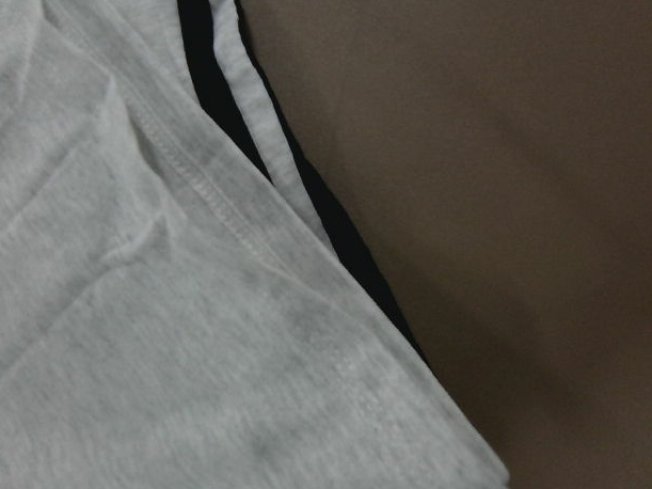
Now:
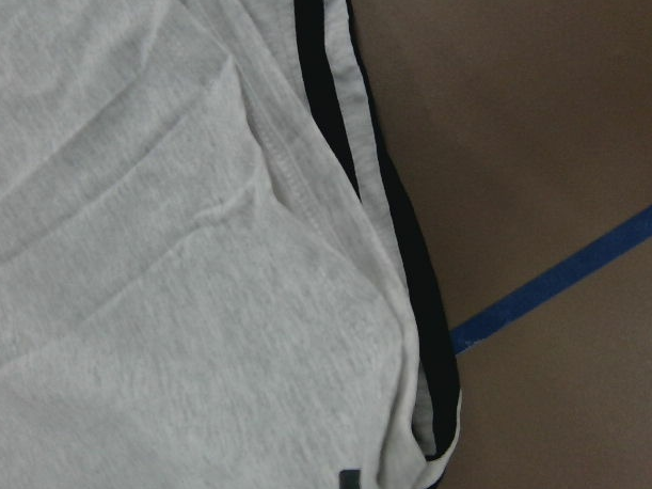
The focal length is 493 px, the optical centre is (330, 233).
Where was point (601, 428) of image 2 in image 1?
out of view
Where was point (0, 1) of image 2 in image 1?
out of view
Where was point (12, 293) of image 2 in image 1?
out of view
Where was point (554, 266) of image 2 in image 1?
out of view
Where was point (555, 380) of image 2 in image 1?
out of view
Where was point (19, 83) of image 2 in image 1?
out of view
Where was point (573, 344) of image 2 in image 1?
out of view
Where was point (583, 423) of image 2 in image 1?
out of view
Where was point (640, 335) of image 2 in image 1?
out of view
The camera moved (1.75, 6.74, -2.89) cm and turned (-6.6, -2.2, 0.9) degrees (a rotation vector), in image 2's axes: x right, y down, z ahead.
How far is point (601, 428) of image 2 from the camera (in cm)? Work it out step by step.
In image 1: out of view, so can't triangulate
Depth ≈ 19.2 cm
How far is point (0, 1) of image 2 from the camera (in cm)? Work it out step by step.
In image 1: out of view, so can't triangulate
Depth ≈ 21.1 cm
